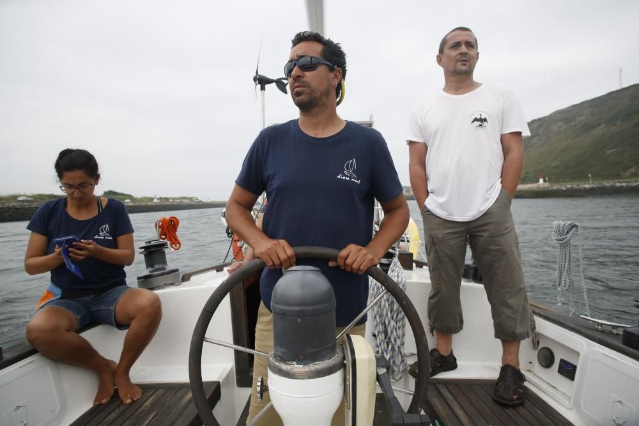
Question: distance from the coiled white rope located at [390, 322] to the mobile phone located at [66, 253]? (in cm)
Answer: 141 cm

Question: In the real world, how wide is the coiled white rope located at [390, 322]? (in cm)
Answer: 15 cm

Question: How wide must the gripper open to fit around the leather sandal located at [436, 363]? (in cm)
Answer: 11 cm

